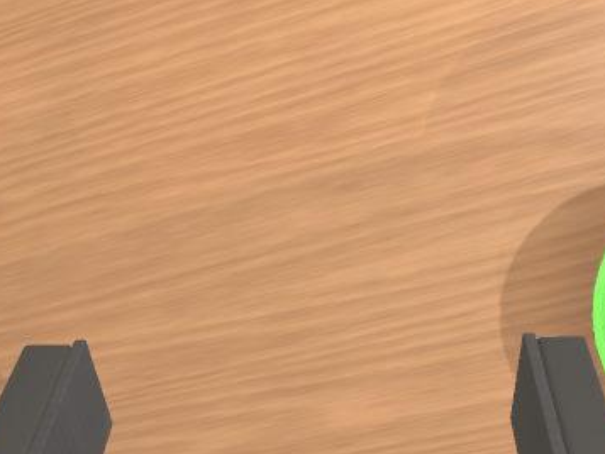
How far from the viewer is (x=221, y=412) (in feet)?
1.425

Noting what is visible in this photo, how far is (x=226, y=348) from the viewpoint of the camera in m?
0.428

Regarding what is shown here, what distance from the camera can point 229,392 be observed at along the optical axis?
43.1cm

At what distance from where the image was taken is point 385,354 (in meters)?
0.406

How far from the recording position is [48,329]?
1.490 feet

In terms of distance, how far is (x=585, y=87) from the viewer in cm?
36.1

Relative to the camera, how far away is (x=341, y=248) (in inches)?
15.87

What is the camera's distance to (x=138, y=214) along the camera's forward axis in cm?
42.9

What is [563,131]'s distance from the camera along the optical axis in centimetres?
36.6
